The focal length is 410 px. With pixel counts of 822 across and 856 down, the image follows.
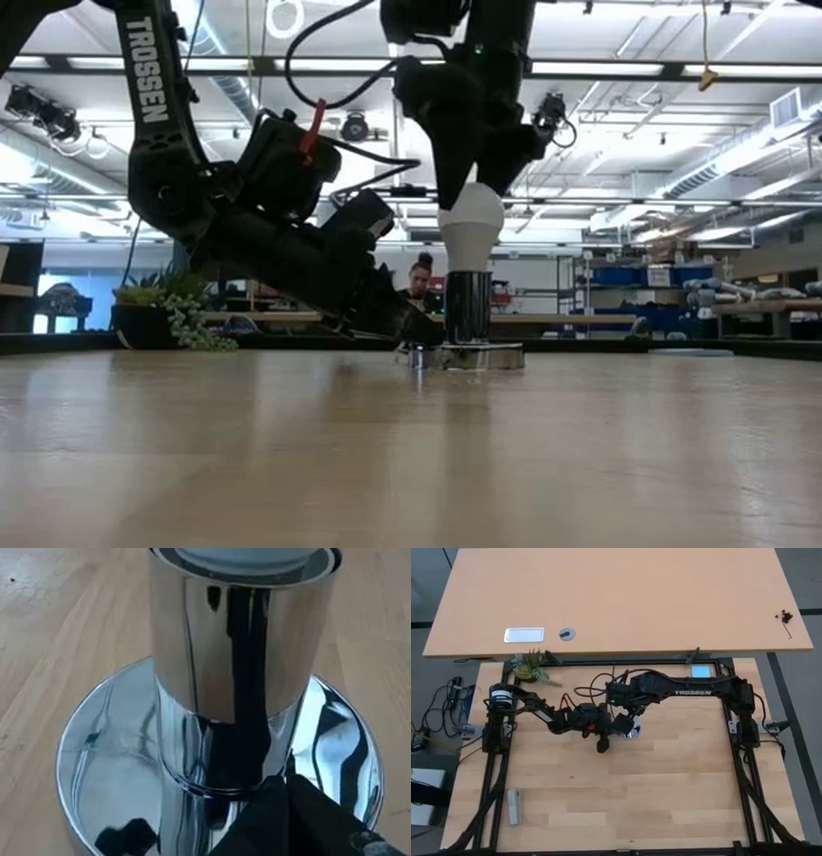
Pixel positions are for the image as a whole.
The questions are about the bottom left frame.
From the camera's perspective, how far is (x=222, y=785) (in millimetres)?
100

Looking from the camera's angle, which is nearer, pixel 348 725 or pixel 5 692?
pixel 348 725

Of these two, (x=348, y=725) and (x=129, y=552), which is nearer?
(x=348, y=725)

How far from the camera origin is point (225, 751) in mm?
94

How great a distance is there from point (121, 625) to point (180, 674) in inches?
4.82

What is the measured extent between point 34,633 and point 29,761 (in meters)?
0.073

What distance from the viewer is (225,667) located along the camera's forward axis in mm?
80

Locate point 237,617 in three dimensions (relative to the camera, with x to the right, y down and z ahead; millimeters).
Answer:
(6, -15, 73)

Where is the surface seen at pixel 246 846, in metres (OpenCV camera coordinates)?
(0.007, 0.024, 0.066)

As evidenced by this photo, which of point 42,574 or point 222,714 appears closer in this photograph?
point 222,714

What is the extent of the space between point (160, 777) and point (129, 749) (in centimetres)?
1.5

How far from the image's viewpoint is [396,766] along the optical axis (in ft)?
0.466

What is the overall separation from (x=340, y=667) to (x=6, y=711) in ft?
0.447

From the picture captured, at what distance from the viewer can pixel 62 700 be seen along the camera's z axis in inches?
6.40

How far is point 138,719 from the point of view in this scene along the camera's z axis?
0.133m

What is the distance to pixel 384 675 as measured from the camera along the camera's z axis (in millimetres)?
179

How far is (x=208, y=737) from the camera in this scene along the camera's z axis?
0.092 meters
